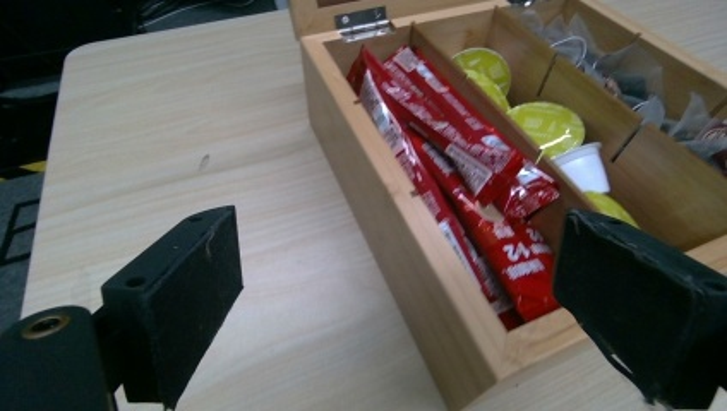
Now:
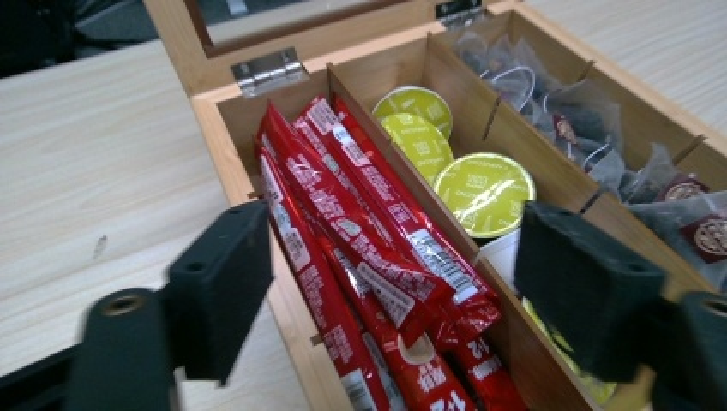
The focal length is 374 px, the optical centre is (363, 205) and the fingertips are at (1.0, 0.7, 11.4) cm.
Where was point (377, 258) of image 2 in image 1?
[462, 141]
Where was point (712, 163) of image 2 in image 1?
out of view
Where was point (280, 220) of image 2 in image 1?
[380, 119]
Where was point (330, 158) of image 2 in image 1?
[415, 88]
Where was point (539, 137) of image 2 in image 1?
[591, 83]
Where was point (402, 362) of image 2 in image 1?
[479, 218]
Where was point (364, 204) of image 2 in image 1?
[445, 117]
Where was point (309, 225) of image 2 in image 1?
[404, 123]
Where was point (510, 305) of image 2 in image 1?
[568, 190]
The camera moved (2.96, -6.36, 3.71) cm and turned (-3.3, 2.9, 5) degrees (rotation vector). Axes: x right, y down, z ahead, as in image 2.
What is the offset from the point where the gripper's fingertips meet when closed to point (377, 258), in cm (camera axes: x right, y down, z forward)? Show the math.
In image 1: (462, 141)
Lens distortion: small
With the camera's turn undone = (462, 141) rotated by (3.3, -2.9, -5) degrees = (436, 112)
Parallax in y = 112 - 258 = -146 px
Pixels from centre = 112 - 205 = -93 px
Depth = (focal length * move down - pixels from centre * move ahead) / parallax = (374 * (-6.36) - (-93) * 3.71) / (-146) = (-2378.64 - (-345.03)) / (-146) = -2033.61 / (-146) = 13.9 cm
Right of the camera = (x - centre x) * depth / focal length = (377 - 363) * 13.9 / 374 = 0.5 cm
Down from the camera = (y - centre y) * depth / focal length = (258 - 205) * 13.9 / 374 = 2.0 cm
Offset = (right, down, depth) - fingertips = (0.5, 2.0, 13.9) - (1.0, 0.7, 11.4) = (-0.5, 1.3, 2.5) cm
Between the fingers? no
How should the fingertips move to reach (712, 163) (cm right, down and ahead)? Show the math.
In image 1: out of view, so can't triangulate
Estimated depth ~ 18.2 cm
Right of the camera ~ 17.2 cm
Down from the camera ~ -2.1 cm
Offset = (right, down, depth) - fingertips = (17.2, -2.1, 18.2) - (1.0, 0.7, 11.4) = (16.2, -2.8, 6.8) cm
Between the fingers? no
